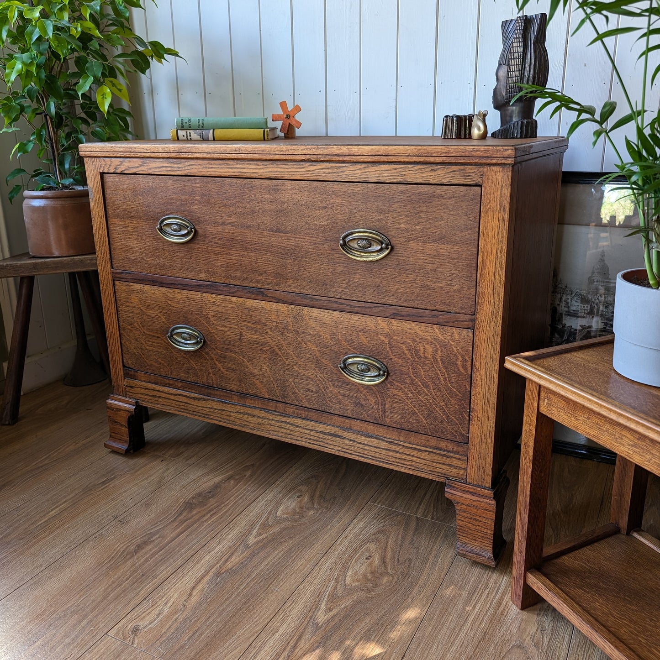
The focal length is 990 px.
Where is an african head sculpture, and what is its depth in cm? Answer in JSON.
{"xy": [519, 72], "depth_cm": 189.7}
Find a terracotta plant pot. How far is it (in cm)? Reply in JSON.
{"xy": [58, 222], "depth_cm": 232.8}
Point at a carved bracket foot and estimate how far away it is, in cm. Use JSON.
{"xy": [479, 519], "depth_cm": 184.1}
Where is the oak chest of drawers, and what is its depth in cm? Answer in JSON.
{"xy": [331, 295], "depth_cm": 188.2}
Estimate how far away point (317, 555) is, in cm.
188.9
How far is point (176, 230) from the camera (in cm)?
202.1
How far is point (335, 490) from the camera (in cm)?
210.2
